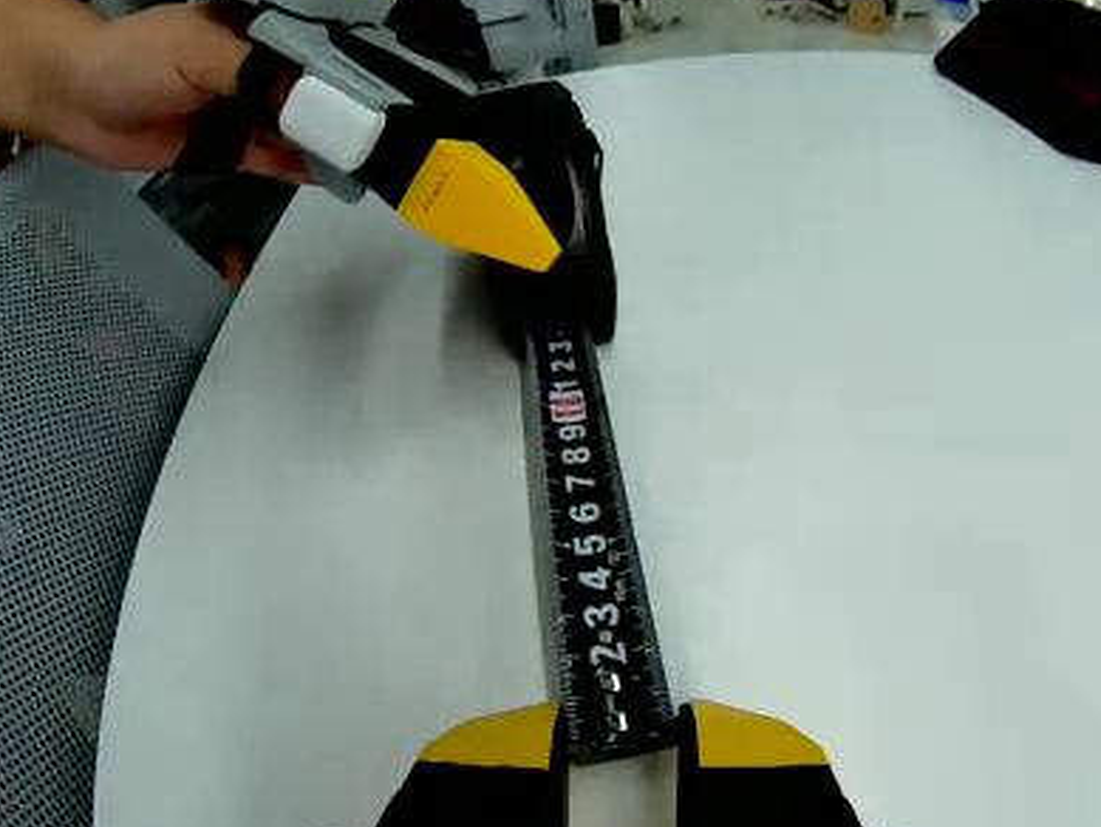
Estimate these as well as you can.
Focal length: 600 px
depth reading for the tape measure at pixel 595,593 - 0.13 m.
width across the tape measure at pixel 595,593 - 0.02 m.
